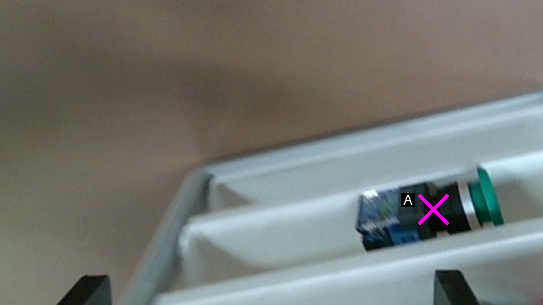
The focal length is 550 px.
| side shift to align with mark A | 7.9 cm to the right |
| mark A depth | 30.5 cm |
